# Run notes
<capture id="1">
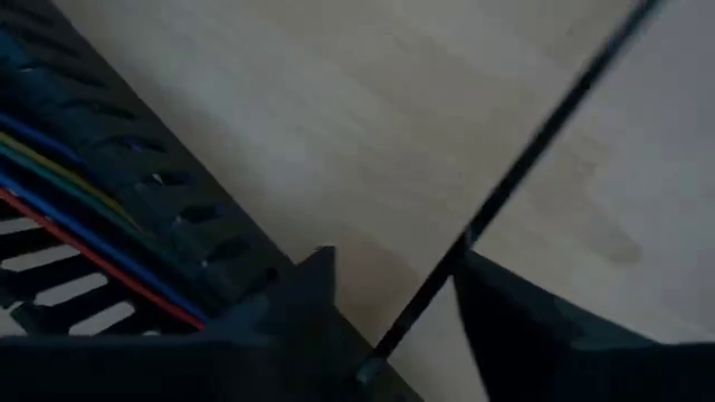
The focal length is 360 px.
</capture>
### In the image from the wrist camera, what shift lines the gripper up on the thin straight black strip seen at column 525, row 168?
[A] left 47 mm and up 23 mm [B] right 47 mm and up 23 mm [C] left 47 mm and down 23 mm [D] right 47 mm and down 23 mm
B

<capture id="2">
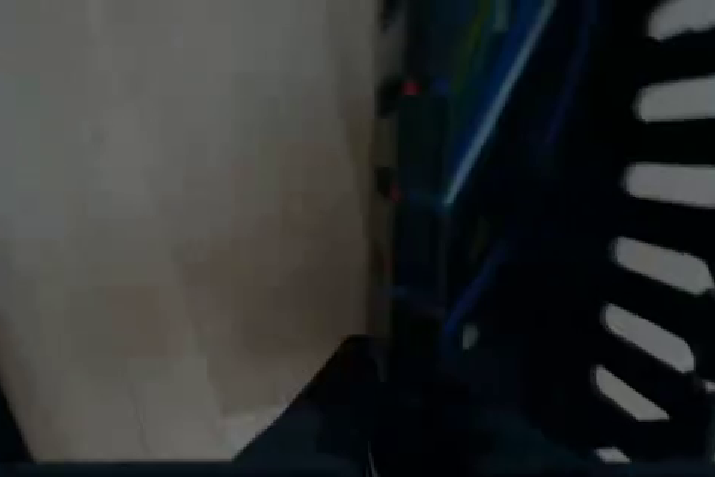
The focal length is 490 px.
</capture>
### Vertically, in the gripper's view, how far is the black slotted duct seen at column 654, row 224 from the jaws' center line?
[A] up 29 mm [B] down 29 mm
A

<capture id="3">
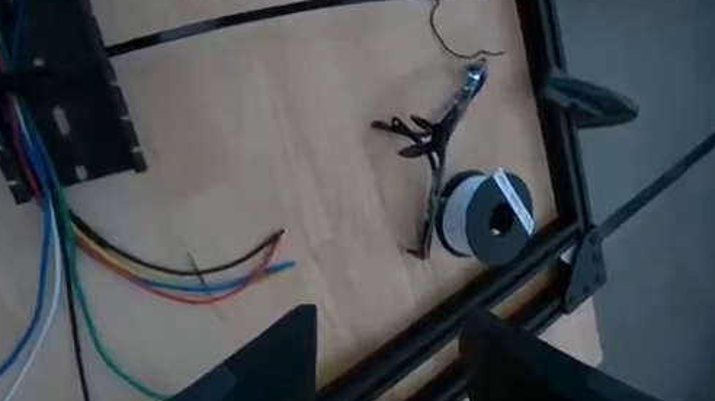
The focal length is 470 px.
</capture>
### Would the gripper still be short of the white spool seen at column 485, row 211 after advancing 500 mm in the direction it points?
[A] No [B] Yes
A

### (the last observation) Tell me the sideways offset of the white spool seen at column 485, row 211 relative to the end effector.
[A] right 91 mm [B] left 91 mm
A

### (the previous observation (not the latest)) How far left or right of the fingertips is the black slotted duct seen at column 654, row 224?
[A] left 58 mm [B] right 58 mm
B

